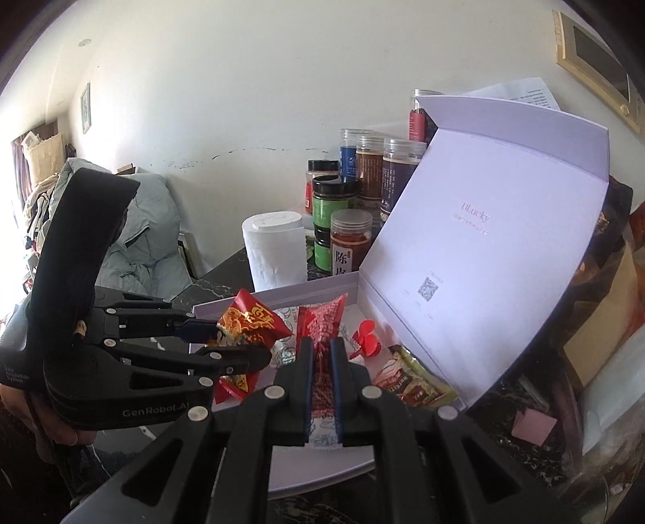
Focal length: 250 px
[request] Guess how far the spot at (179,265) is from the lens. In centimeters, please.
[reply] 82.9 centimeters
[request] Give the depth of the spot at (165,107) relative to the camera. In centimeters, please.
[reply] 58.1 centimeters
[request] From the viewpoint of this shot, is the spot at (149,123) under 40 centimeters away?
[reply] no
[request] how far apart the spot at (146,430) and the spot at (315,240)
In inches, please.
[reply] 14.9 inches
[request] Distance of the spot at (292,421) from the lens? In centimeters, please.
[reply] 6.7 centimeters
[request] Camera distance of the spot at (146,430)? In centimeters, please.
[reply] 18.9 centimeters
